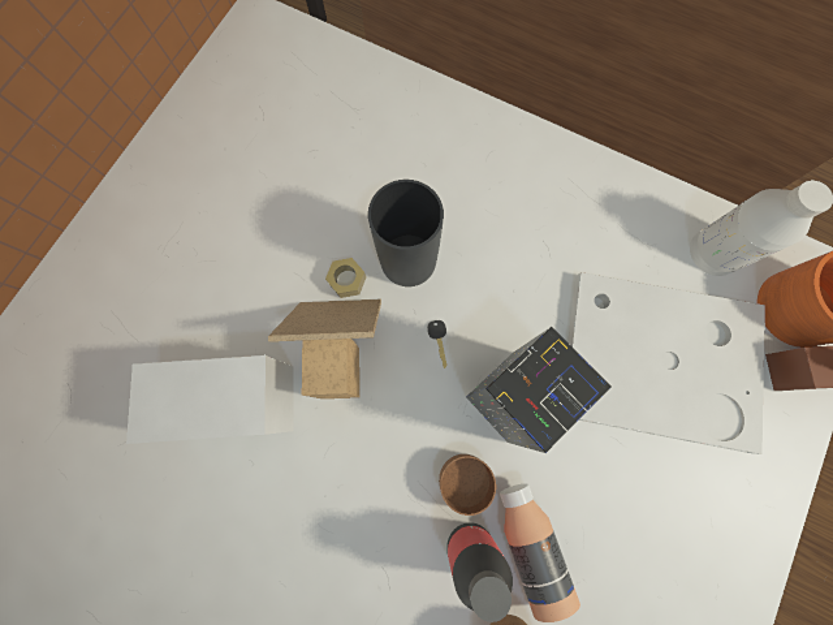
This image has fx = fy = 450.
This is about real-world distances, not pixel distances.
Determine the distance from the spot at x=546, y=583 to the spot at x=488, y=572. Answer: 104 mm
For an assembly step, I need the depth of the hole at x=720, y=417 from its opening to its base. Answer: 4 mm
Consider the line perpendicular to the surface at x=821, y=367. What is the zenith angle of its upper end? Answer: 0 deg
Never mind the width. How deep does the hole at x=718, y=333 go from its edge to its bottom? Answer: 9 mm
